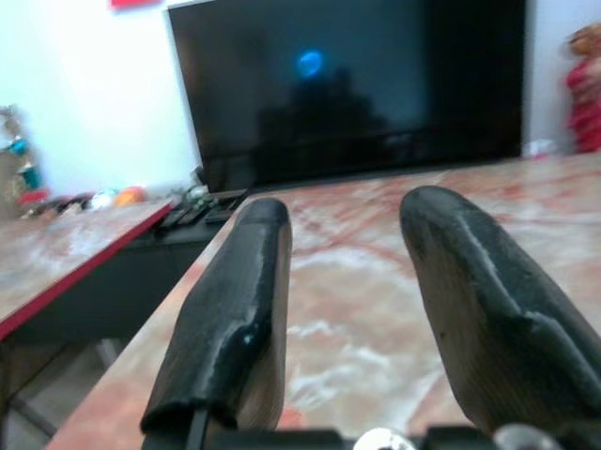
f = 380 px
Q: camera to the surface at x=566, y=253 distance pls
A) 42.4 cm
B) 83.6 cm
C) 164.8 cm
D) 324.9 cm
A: A)
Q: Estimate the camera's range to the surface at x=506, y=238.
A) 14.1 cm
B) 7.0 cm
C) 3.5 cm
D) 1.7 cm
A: B)
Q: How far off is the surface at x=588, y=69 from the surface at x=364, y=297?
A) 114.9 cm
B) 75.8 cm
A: A)
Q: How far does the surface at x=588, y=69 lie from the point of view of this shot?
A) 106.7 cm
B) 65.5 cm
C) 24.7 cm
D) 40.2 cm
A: A)
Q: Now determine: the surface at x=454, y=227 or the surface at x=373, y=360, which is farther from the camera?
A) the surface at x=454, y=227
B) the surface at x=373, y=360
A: B)
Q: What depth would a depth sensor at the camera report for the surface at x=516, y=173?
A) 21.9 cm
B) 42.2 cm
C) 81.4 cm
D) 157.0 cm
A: C)
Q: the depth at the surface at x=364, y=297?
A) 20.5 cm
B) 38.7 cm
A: B)
